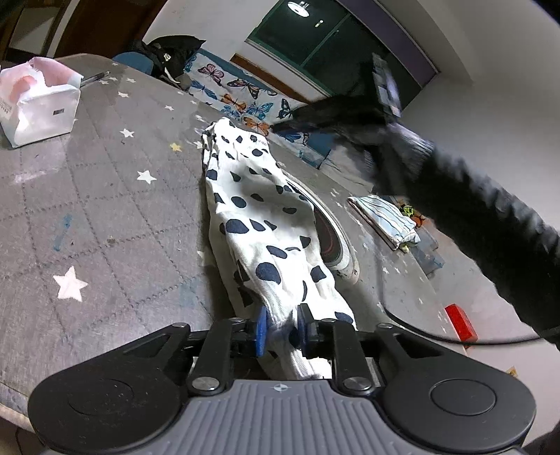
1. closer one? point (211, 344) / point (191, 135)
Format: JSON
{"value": "point (211, 344)"}
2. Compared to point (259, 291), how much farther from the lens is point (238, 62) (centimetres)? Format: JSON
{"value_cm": 159.8}
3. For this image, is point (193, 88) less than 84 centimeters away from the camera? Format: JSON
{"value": false}
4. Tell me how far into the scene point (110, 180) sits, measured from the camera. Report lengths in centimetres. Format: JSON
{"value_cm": 20.6}
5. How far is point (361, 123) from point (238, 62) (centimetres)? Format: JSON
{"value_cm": 208.4}
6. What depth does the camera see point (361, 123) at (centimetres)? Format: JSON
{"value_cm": 28.5}
